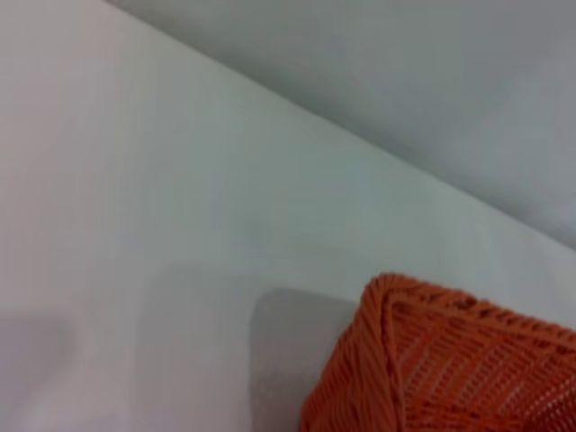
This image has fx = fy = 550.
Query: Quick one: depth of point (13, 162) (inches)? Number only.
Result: 10.6
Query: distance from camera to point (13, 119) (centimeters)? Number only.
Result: 28.1
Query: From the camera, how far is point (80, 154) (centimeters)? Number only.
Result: 29.5
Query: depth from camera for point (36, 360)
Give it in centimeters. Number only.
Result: 22.7
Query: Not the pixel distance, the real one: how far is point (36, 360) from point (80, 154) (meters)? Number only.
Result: 0.115
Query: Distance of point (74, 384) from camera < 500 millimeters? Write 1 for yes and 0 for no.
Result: 1
